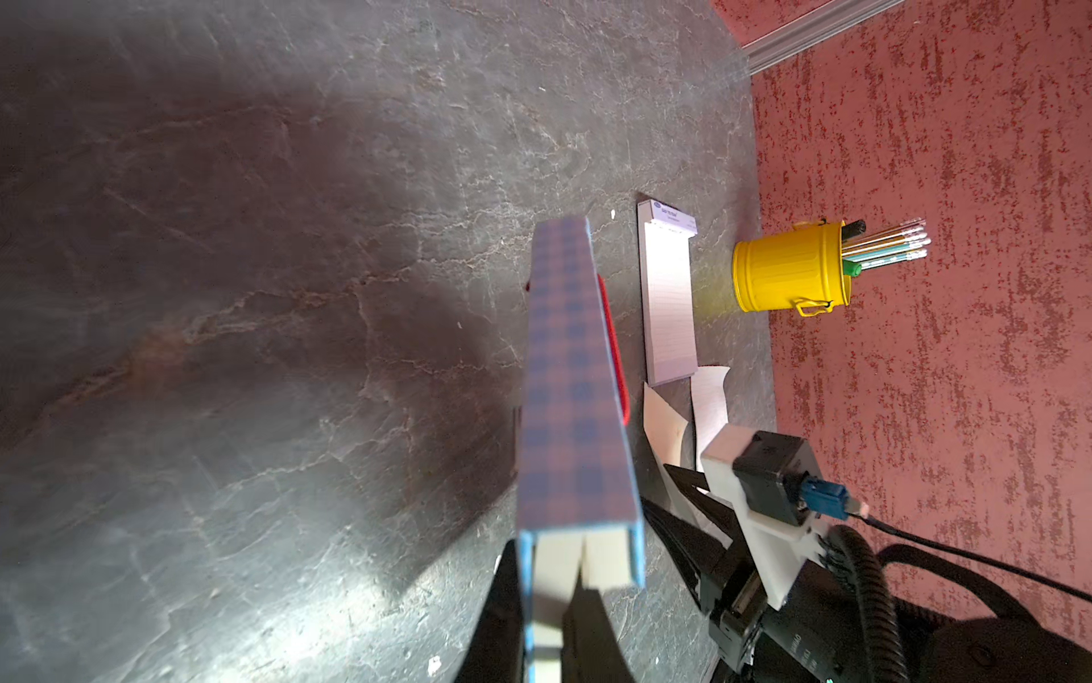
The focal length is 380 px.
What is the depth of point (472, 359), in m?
0.199
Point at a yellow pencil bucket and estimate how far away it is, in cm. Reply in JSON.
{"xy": [786, 268], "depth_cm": 46.7}
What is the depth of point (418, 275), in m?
0.179
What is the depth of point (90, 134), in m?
0.107
